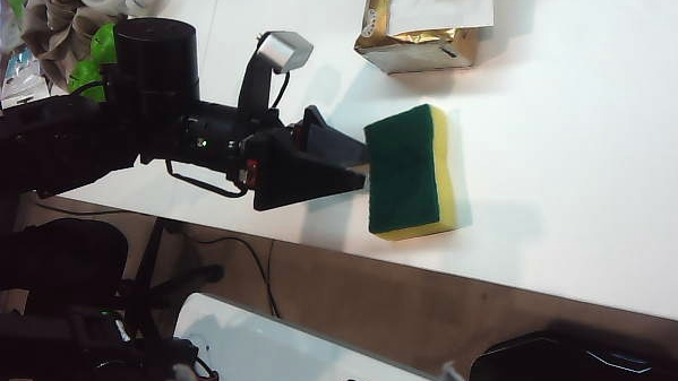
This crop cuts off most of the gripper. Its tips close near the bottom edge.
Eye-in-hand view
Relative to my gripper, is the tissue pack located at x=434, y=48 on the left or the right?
right
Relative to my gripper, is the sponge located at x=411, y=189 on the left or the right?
right
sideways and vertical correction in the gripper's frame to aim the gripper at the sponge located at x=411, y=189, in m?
0.038 right, then 0.149 down
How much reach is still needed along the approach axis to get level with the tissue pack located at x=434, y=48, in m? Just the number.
0.353
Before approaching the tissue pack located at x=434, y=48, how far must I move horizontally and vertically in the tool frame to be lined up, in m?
0.055 right, then 0.049 down
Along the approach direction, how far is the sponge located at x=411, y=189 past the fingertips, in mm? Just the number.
294
